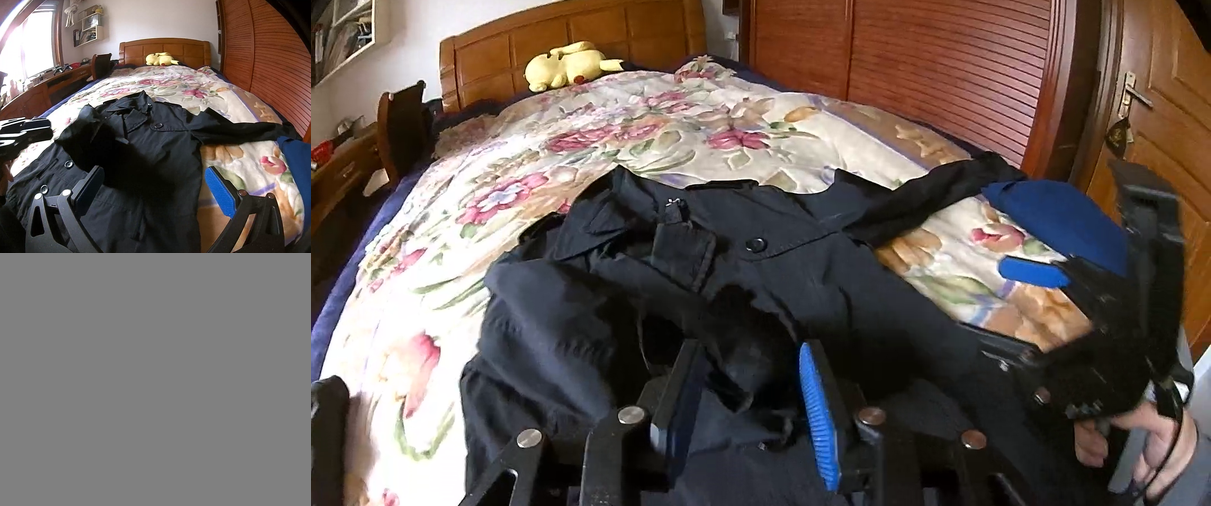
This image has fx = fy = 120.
Q: How far into the scene is the headboard at (165, 50), counting from the camera? No need to be exact. Answer in a sentence.
A: The headboard at (165, 50) appears at a camera distance of 151 centimeters.
Q: what is distance of the point at (116, 77) to the camera
No need to be exact. Answer in a sentence.
A: The point at (116, 77) appears at a camera distance of 123 centimeters.
Q: how far apart the point at (116, 77) and the headboard at (165, 50)
No need to be exact. Answer in a sentence.
A: The point at (116, 77) and the headboard at (165, 50) are 88 centimeters apart.
Q: What's the camera's distance to the point at (178, 42)? No need to be exact. Answer in a sentence.
A: Relative to the camera, the point at (178, 42) sits at a depth of 142 centimeters.
Q: Tell me the distance from the camera to the point at (138, 78). No need to be exact. Answer in a sentence.
A: The point at (138, 78) has a depth from the camera of 114 centimeters.
